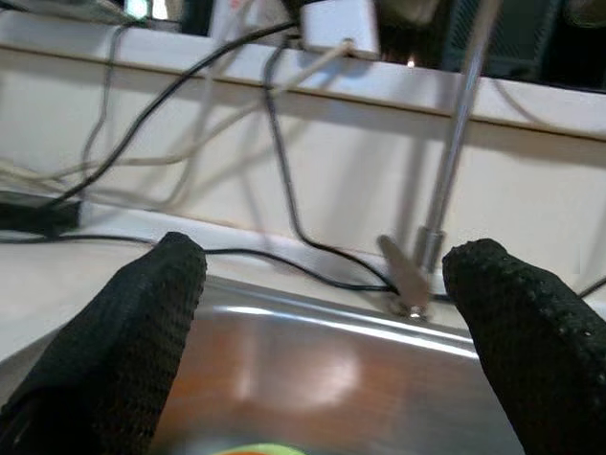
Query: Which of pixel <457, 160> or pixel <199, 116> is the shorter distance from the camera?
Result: pixel <457, 160>
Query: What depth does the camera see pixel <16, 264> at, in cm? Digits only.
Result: 35.5
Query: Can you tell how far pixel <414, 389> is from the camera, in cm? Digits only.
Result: 34.3
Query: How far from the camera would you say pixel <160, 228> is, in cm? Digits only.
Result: 45.1
